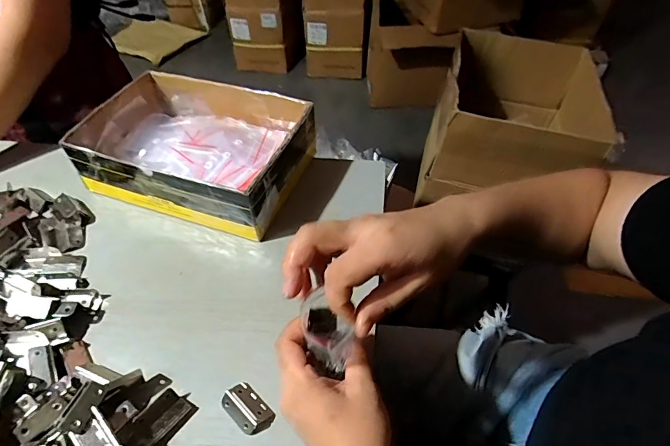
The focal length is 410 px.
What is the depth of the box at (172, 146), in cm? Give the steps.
Edges: (85, 117), (299, 180)
Actual span: about 27.9 cm
Apparent span = sqrt((299 - 85)^2 + (180 - 117)^2) = 223 px
Depth = focal length * actual span / apparent span = 410 * 27.9 / 223 = 51.3 cm
